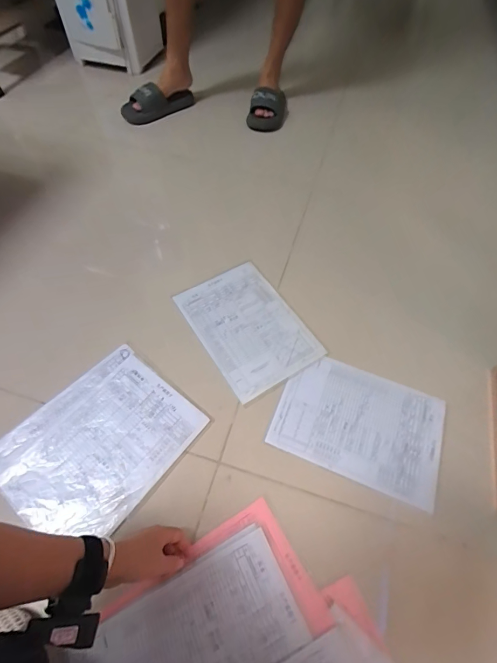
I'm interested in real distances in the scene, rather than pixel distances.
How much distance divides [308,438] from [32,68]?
172.6 cm

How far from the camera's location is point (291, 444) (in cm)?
59.3

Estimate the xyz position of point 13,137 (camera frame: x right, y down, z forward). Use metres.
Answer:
(-0.728, -0.602, 1.045)

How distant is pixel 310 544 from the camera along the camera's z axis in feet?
1.71

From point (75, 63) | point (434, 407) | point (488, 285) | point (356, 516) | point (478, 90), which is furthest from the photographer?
point (478, 90)

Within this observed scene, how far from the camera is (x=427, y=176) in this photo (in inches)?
54.42

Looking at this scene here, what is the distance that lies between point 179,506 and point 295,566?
19.8 centimetres

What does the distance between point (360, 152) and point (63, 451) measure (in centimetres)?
128.8

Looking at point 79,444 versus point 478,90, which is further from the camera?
point 478,90

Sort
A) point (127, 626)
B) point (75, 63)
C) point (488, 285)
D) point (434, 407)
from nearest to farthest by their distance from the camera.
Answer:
point (127, 626) → point (434, 407) → point (488, 285) → point (75, 63)

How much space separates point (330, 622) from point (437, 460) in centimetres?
30.8

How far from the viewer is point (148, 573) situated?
1.389ft

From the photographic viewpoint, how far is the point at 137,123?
1066 mm

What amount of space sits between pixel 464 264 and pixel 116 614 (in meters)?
1.27

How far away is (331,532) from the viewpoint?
1.728 ft

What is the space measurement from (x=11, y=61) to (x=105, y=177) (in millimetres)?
518

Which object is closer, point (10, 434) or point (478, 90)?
point (10, 434)

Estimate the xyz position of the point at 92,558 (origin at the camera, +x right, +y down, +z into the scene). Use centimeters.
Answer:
(-17.6, 25.6, 38.0)

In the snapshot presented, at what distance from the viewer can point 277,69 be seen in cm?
109.0

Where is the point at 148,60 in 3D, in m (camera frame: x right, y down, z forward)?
(-0.365, -0.990, 1.230)

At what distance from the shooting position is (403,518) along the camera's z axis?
1.769ft

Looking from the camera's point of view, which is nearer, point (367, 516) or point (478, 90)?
point (367, 516)

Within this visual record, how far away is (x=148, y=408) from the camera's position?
24.36 inches
